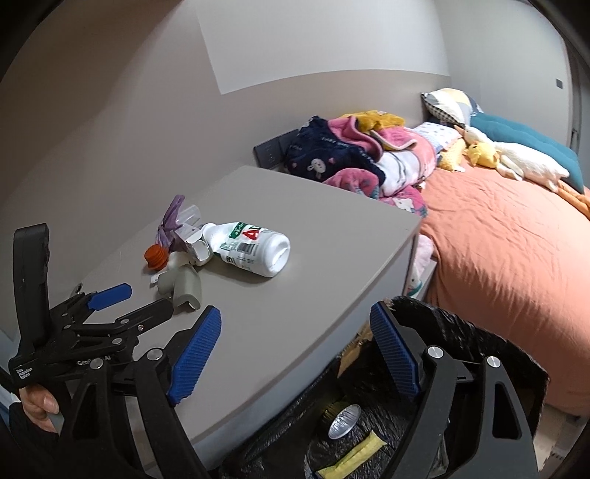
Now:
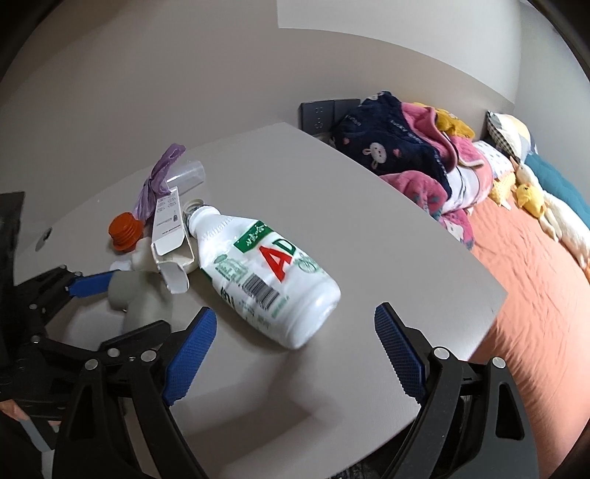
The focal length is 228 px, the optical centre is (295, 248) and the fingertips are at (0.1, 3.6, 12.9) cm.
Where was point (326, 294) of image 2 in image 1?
[277, 237]
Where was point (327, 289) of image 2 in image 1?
[277, 235]
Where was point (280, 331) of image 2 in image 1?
[259, 262]
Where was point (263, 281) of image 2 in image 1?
[246, 243]
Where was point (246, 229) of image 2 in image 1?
[233, 228]
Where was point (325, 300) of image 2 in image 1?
[277, 240]
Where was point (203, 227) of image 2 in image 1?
[209, 233]
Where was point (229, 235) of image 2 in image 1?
[225, 233]
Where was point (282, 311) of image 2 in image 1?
[257, 250]
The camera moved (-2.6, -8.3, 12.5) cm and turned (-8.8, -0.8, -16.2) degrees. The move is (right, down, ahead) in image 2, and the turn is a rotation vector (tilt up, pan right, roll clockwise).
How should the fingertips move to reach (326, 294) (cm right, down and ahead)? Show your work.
Match in image 1: (277, 237)
Lens distortion: small
Without the rotation = (277, 237) rotated by (8.8, 0.8, 16.2) degrees = (289, 198)
Parallax in y = 198 - 294 = -96 px
Pixels from centre = 198 - 248 = -50 px
Depth = (focal length * move down - pixels from centre * move ahead) / parallax = (228 * (-8.3) - (-50) * 12.5) / (-96) = (-1892.4 - (-625)) / (-96) = -1267.4 / (-96) = 13.2 cm
Right of the camera = (x - centre x) * depth / focal length = (326 - 295) * 13.2 / 228 = 1.8 cm
Down from the camera = (y - centre y) * depth / focal length = (294 - 248) * 13.2 / 228 = 2.7 cm
Offset = (right, down, depth) - fingertips = (1.8, 2.7, 13.2) - (0.1, 3.6, 12.9) = (1.7, -0.9, 0.3) cm
Would closing now pinch that exact spot? yes
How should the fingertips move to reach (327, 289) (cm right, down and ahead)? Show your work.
Match in image 1: (277, 235)
Lens distortion: small
Without the rotation = (277, 235) rotated by (8.8, 0.8, 16.2) degrees = (289, 196)
Parallax in y = 196 - 289 = -93 px
Pixels from centre = 196 - 248 = -52 px
Depth = (focal length * move down - pixels from centre * move ahead) / parallax = (228 * (-8.3) - (-52) * 12.5) / (-93) = (-1892.4 - (-650)) / (-93) = -1242.4 / (-93) = 13.4 cm
Right of the camera = (x - centre x) * depth / focal length = (327 - 295) * 13.4 / 228 = 1.9 cm
Down from the camera = (y - centre y) * depth / focal length = (289 - 248) * 13.4 / 228 = 2.4 cm
Offset = (right, down, depth) - fingertips = (1.9, 2.4, 13.4) - (0.1, 3.6, 12.9) = (1.8, -1.2, 0.5) cm
Would closing now pinch that exact spot? maybe
